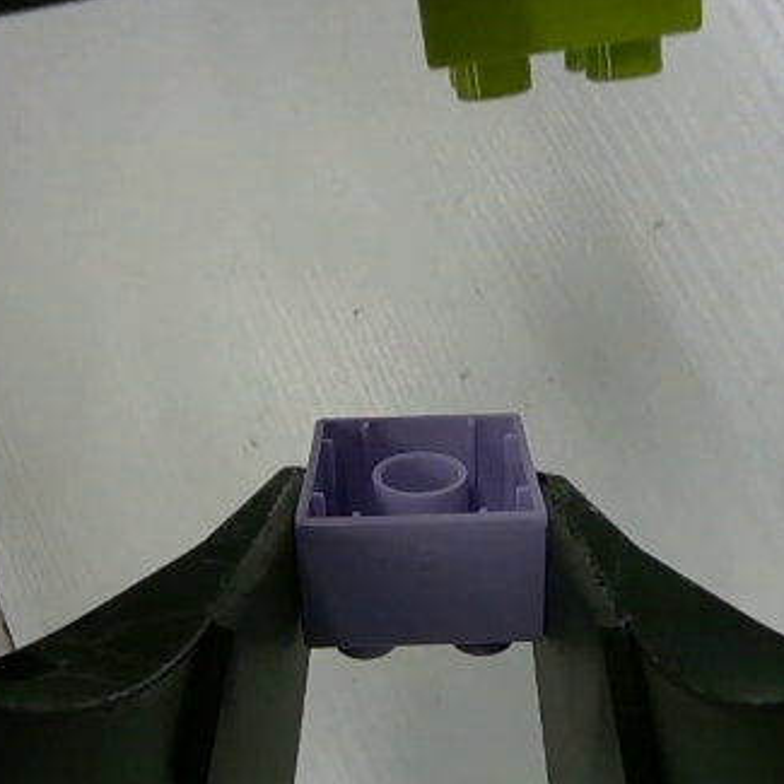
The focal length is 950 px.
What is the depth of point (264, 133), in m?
0.303
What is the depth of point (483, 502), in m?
0.137
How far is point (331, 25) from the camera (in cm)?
29.5
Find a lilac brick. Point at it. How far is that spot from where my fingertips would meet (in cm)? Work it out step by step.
Where the fingertips would meet: pixel (421, 491), depth ≈ 14.9 cm
Lilac brick: pixel (420, 517), depth ≈ 12.0 cm
Ahead = object depth - fingertip depth = 12.0 - 14.9 = -2.9 cm
Right of the fingertips ≈ 0.0 cm
Down from the fingertips ≈ -0.1 cm
Total distance = sqrt(ahead^2 + right^2 + down^2) = sqrt((-2.9)^2 + 0.0^2 + (-0.1)^2) = 2.9 cm
